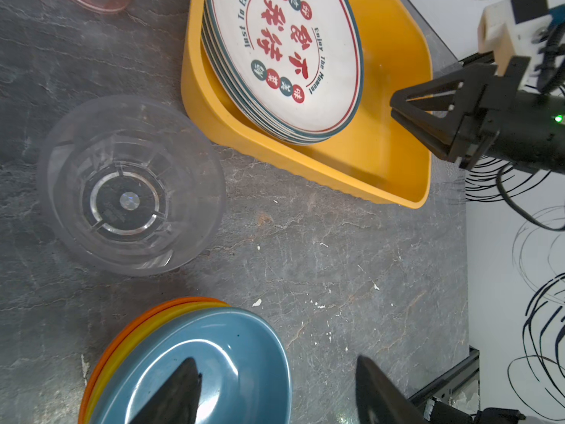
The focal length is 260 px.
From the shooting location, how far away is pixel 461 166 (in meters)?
0.302

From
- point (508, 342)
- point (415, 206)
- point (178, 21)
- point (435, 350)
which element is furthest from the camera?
point (508, 342)

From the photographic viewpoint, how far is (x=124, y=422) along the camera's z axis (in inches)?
5.14

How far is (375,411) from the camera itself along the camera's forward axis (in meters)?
0.073

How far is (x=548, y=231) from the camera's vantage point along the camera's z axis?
591 millimetres

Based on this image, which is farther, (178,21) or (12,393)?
(178,21)

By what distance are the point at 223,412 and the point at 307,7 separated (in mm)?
379

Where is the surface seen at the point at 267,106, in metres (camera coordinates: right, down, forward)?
(-0.014, -0.090, 0.239)

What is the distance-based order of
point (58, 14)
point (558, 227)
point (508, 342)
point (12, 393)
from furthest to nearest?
point (508, 342) → point (558, 227) → point (58, 14) → point (12, 393)

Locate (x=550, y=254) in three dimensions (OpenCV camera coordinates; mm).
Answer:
(604, 91, 584)

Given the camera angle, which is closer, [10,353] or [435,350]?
[10,353]

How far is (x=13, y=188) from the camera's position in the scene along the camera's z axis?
161 mm

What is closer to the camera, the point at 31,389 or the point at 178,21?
the point at 31,389

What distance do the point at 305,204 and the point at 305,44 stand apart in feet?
0.551

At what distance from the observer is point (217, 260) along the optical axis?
0.242 m

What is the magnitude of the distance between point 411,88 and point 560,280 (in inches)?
24.14

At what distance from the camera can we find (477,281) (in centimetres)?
67.7

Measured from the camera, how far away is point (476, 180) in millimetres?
705

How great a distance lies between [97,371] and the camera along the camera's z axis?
0.451ft

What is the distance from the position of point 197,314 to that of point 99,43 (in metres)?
0.203

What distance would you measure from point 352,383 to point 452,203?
474 millimetres

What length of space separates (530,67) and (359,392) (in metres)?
0.305

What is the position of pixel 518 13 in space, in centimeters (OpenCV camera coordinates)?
(22.1, -17.3, 25.0)
